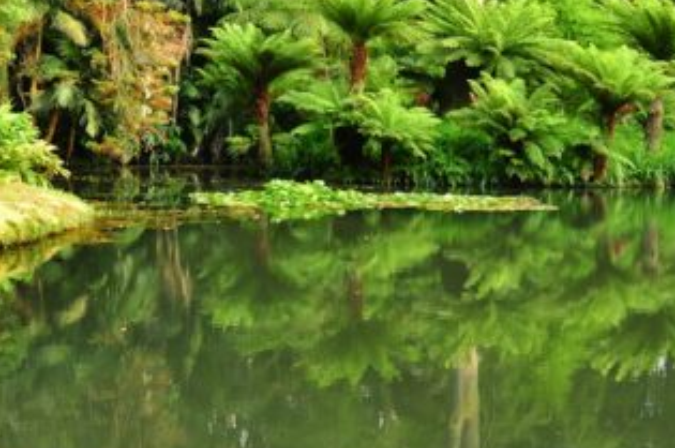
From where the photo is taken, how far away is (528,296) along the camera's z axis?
21.4 feet

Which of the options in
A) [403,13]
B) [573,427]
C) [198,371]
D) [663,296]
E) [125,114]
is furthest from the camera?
[403,13]

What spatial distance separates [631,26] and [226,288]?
11.8m

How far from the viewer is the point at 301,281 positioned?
708 cm

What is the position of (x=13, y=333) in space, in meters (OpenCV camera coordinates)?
(-1.64, 0.56, 5.34)

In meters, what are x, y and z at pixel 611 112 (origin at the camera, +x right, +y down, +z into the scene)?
(3.94, -1.61, 15.70)

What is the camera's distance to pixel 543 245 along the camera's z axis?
353 inches

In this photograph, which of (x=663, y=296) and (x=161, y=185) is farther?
(x=161, y=185)

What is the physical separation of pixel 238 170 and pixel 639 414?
15.0 metres

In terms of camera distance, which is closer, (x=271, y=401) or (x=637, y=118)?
(x=271, y=401)

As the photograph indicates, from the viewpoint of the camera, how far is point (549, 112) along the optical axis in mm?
15432

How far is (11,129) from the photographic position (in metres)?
11.0

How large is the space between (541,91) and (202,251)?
334 inches

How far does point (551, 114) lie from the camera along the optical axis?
50.4 feet

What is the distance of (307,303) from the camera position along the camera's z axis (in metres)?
6.31

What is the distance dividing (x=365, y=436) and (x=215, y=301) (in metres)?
2.83

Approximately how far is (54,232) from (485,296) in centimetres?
463

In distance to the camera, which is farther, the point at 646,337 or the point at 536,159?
the point at 536,159

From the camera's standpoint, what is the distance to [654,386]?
442 centimetres

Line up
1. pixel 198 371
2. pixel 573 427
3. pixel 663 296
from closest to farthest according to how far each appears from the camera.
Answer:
pixel 573 427, pixel 198 371, pixel 663 296

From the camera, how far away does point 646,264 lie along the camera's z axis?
7959mm

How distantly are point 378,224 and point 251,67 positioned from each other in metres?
6.76

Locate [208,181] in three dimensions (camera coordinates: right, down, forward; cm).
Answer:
(-196, -65, 1615)
